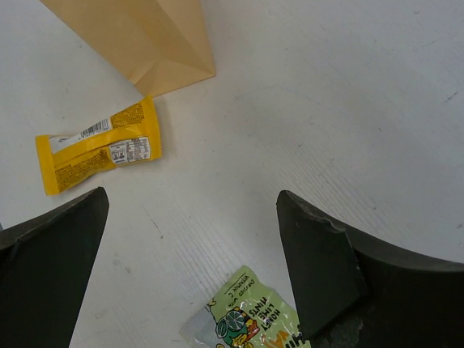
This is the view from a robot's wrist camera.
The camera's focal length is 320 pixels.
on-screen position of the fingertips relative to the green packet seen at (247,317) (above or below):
above
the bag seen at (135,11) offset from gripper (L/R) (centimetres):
4.7 left
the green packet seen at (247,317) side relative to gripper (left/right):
right
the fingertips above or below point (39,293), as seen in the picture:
above
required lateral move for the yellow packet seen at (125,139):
left
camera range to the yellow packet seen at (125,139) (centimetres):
31.3
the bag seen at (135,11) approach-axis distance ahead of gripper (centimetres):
15.4
